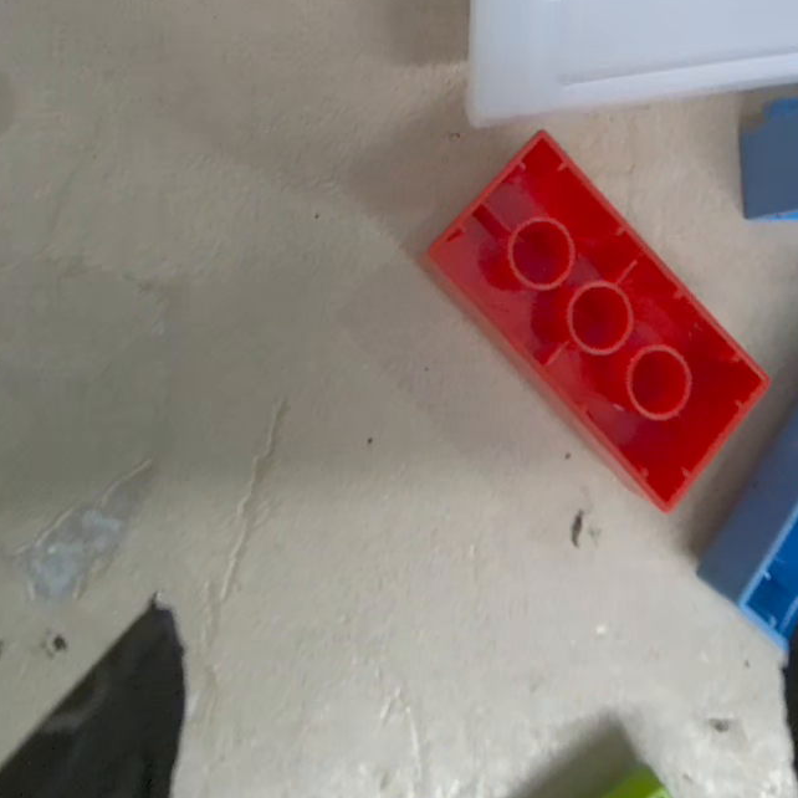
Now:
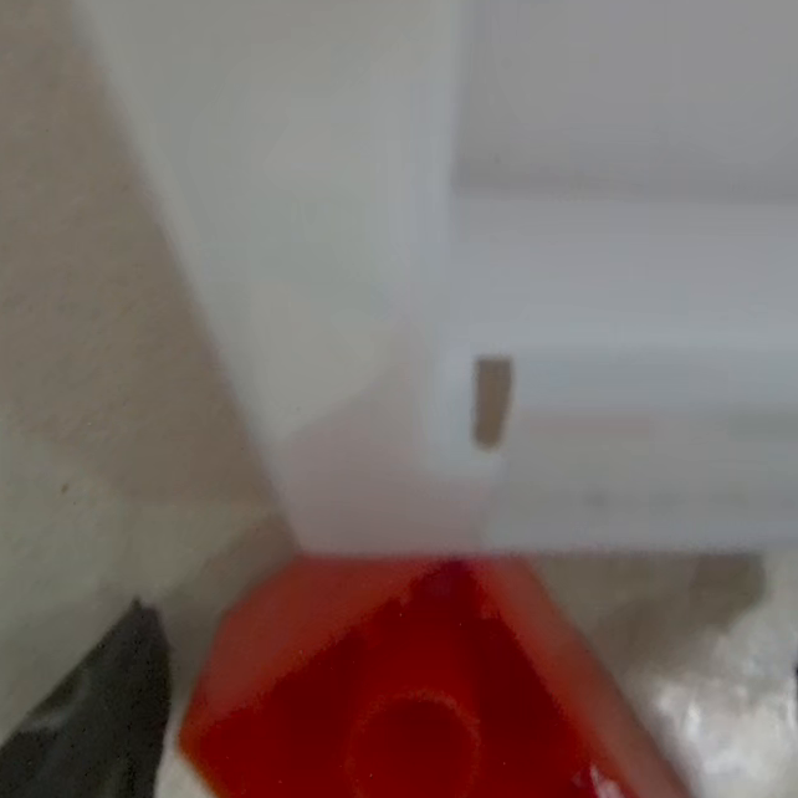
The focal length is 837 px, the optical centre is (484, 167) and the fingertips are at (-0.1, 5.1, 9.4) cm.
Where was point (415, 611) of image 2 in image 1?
[528, 172]
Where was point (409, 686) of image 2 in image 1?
[533, 216]
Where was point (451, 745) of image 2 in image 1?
[559, 244]
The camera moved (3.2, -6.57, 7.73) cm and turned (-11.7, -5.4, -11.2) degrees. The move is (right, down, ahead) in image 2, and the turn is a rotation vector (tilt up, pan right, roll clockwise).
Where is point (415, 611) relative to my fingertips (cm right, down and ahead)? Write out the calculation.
In image 1: (528, 172)
Lens distortion: small
Corrected for the turn = (528, 172) rotated by (11.7, 5.4, 11.2) degrees = (624, 16)
Parallax in y = 16 − 611 = -595 px
Pixels from centre = 16 − 167 = -151 px
Depth = (focal length × move down − pixels from centre × move ahead) / parallax = (837 × (-6.57) − (-151) × 7.73) / (-595) = (-5499.09 − (-1167.23)) / (-595) = -4331.86 / (-595) = 7.3 cm
Right of the camera ≈ -0.6 cm
Down from the camera ≈ 3.6 cm
From the fingertips = (right, down, depth) − fingertips = (-0.6, 3.6, 7.3) − (-0.1, 5.1, 9.4) = (-0.5, -1.5, -2.1) cm
If I closed now, would that point be between the fingertips? no
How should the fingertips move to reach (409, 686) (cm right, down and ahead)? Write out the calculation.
In image 1: (533, 216)
Lens distortion: small
Corrected for the turn = (533, 216) rotated by (11.7, 5.4, 11.2) degrees = (620, 61)
Parallax in y = 61 − 686 = -625 px
Pixels from centre = 61 − 167 = -106 px
Depth = (focal length × move down − pixels from centre × move ahead) / parallax = (837 × (-6.57) − (-106) × 7.73) / (-625) = (-5499.09 − (-819.38)) / (-625) = -4679.71 / (-625) = 7.5 cm
Right of the camera ≈ -0.7 cm
Down from the camera ≈ 4.4 cm
From the fingertips = (right, down, depth) − fingertips = (-0.7, 4.4, 7.5) − (-0.1, 5.1, 9.4) = (-0.6, -0.7, -1.9) cm
If I closed now, would that point be between the fingertips? maybe
